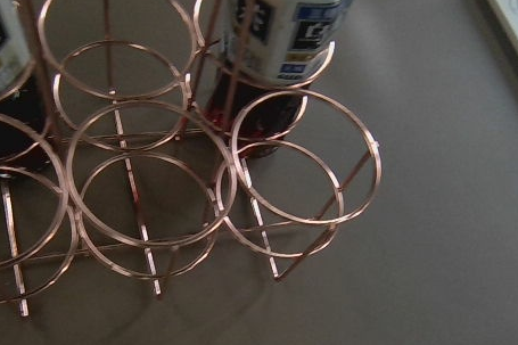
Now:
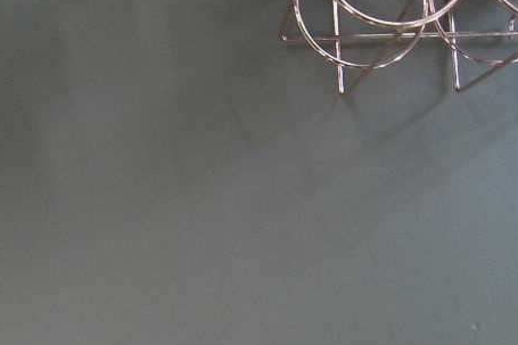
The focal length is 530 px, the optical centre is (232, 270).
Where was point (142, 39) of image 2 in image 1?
out of view
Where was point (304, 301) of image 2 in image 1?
out of view
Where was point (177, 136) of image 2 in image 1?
out of view
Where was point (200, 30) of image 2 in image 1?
out of view
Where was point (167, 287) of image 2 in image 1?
out of view
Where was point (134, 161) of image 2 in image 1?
out of view
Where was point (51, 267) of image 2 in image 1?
out of view
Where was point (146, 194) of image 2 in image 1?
out of view
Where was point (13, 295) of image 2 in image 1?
out of view
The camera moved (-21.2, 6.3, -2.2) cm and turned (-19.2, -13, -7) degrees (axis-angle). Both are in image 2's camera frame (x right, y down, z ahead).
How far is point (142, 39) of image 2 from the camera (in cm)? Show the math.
Match in image 1: out of view, so can't triangulate
Estimated depth ≈ 38.2 cm
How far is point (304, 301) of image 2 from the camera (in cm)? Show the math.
Match in image 1: out of view, so can't triangulate
Estimated depth ≈ 39.2 cm
